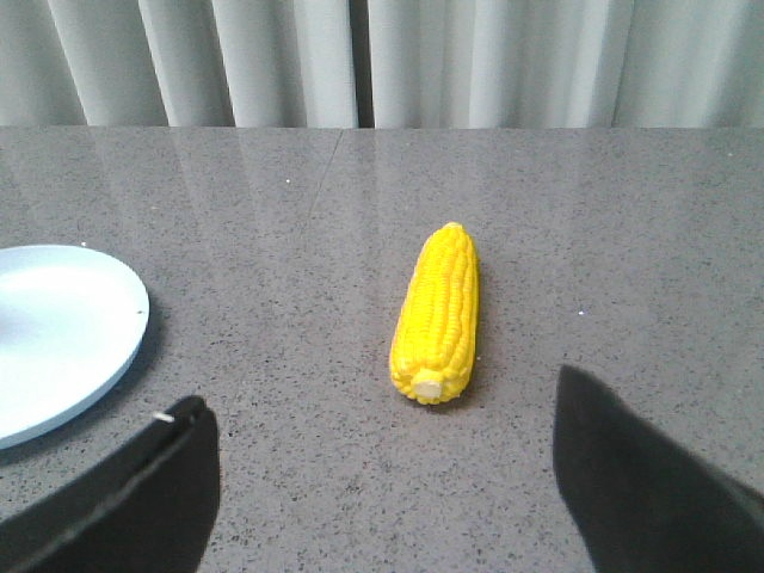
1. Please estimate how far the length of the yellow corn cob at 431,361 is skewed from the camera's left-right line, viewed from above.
79°.
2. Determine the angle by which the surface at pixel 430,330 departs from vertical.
78°.
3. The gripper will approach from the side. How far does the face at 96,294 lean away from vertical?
62°.
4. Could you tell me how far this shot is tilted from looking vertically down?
53°.
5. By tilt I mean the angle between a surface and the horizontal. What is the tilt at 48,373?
1°.
